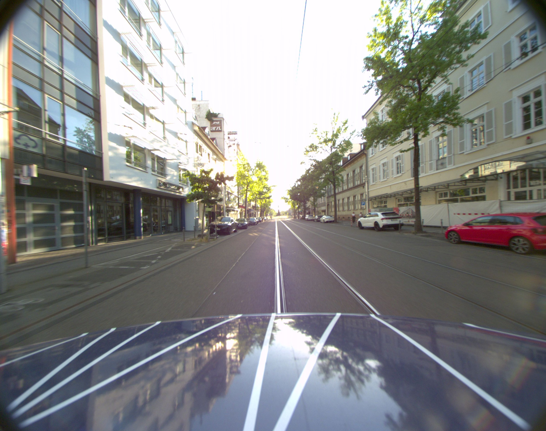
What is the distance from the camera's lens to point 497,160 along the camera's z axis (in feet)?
39.4

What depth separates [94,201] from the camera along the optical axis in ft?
36.0

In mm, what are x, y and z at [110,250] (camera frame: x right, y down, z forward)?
(-8559, 1723, 10049)

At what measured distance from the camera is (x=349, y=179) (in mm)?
37192

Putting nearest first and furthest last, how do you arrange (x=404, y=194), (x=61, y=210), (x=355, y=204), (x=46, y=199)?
(x=46, y=199)
(x=61, y=210)
(x=404, y=194)
(x=355, y=204)

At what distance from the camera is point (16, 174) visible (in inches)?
262

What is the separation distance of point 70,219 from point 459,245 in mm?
19276

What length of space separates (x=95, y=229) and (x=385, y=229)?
65.3ft

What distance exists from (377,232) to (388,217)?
1.67 metres

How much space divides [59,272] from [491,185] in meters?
22.3

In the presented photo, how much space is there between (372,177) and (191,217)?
988 inches

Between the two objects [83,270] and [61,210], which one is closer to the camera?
[83,270]

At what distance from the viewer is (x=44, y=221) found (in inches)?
343

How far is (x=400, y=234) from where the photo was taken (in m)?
14.0

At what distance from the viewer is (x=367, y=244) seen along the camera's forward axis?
10205mm

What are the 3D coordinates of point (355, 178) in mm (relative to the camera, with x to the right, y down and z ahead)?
(14513, -7009, 34330)

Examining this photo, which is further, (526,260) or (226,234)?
(226,234)

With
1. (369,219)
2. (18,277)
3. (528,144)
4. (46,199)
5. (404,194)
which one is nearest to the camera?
(18,277)

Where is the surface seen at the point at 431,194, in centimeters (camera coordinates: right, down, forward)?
(1412, -208, 1723)

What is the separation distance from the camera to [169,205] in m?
20.9

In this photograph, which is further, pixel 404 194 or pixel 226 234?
pixel 404 194

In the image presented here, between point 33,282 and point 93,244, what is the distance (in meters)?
6.64

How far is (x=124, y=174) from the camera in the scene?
1144cm
